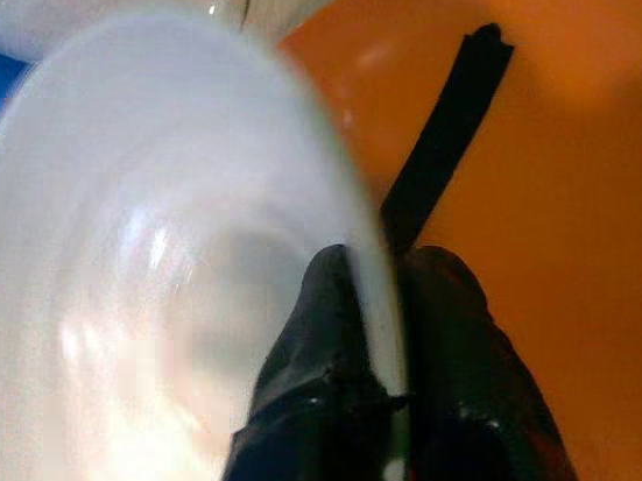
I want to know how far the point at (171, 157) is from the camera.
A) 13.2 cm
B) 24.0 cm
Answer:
A
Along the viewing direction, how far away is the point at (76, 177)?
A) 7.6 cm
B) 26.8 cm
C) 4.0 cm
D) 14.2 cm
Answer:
D
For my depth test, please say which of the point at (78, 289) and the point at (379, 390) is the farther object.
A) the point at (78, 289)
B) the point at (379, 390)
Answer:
A
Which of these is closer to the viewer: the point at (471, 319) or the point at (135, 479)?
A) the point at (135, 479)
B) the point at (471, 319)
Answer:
B
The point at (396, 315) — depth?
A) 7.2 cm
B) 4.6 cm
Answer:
A
